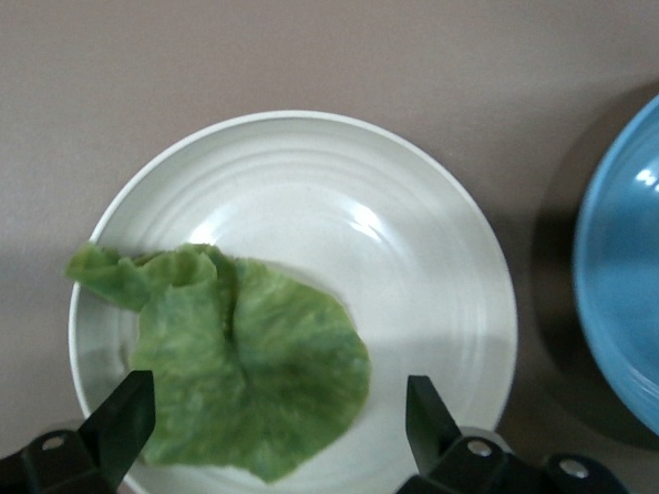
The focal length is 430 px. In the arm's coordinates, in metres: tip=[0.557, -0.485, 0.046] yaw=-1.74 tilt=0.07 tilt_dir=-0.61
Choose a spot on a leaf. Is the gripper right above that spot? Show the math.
Leaf: at (244, 361)
Spot straight below the gripper: (283, 365)
Offset right in the picture ≈ -0.019 m
Offset up in the picture ≈ 0.002 m
Picture right, in the arm's axes = (cos(yaw), sin(yaw)) = (cos(-1.74), sin(-1.74)) = (-0.168, -0.986)
Picture up, in the arm's axes = (-sin(yaw), cos(yaw)) = (0.986, -0.168)
Move = offset right · picture right + offset up · picture up = -0.019 · (-0.168, -0.986) + 0.002 · (0.986, -0.168) = (0.005, 0.018) m
Target = tip + move = (0.557, -0.485) + (0.005, 0.018) = (0.562, -0.467) m
Length of the move = √(0.005² + 0.018²) = 0.019 m
Lined up (within 0.02 m)? 0.019 < 0.02, so yes
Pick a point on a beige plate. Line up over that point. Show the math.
Beige plate: at (393, 239)
Spot straight below the gripper: (283, 365)
Offset right in the picture ≈ 0.054 m
Offset up in the picture ≈ 0.057 m
Picture right, in the arm's axes = (cos(yaw), sin(yaw)) = (cos(-1.74), sin(-1.74)) = (-0.168, -0.986)
Picture up, in the arm's axes = (-sin(yaw), cos(yaw)) = (0.986, -0.168)
Move = offset right · picture right + offset up · picture up = 0.054 · (-0.168, -0.986) + 0.057 · (0.986, -0.168) = (0.047, -0.063) m
Target = tip + move = (0.557, -0.485) + (0.047, -0.063) = (0.604, -0.548) m
Length of the move = √(0.047² + (-0.063)²) = 0.079 m
Lined up before the move (within 0.02 m)? 0.079 ≥ 0.02, so no
